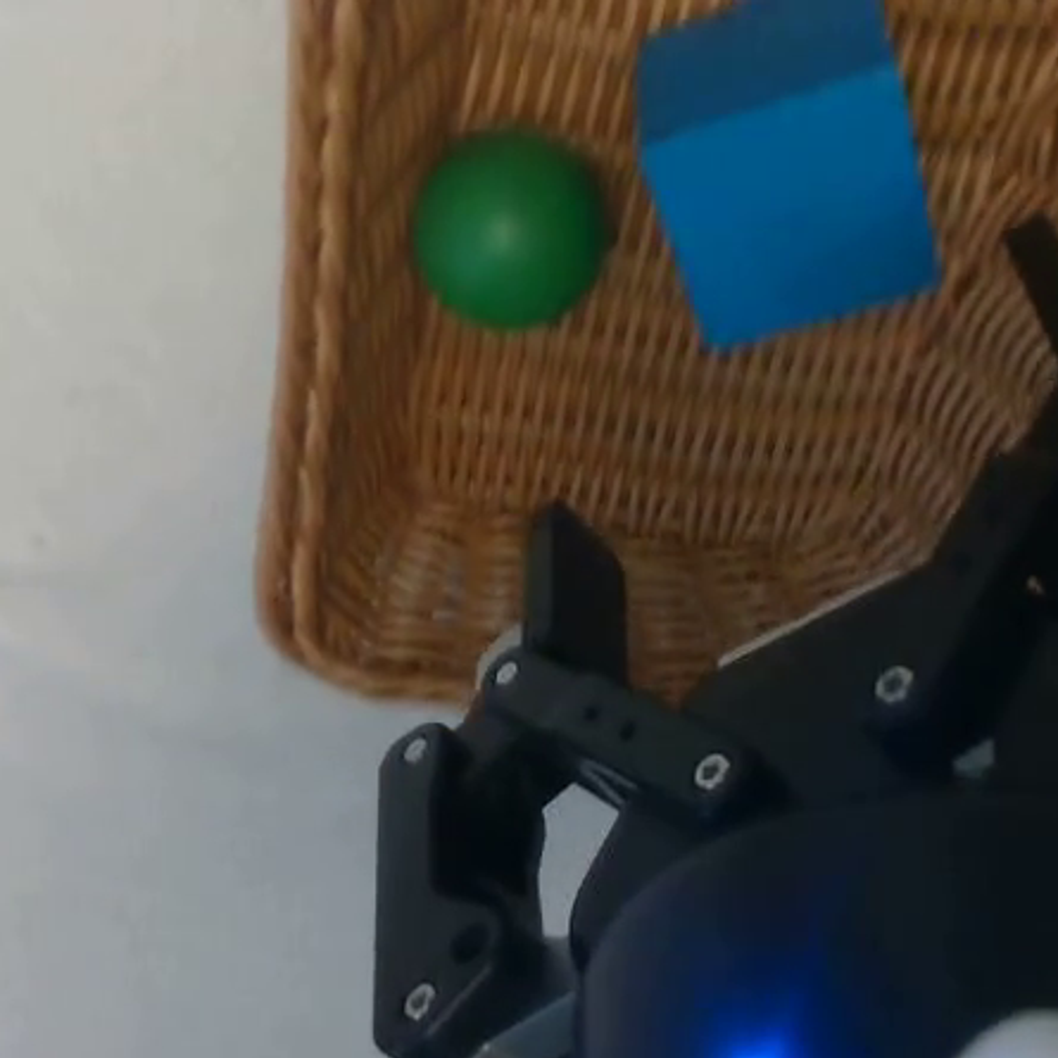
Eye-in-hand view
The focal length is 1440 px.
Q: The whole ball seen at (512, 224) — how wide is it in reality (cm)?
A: 4 cm wide.
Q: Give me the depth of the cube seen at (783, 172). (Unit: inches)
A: Close to 11 in.
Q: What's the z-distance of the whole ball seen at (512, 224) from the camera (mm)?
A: Roughly 304 mm from the viewpoint.
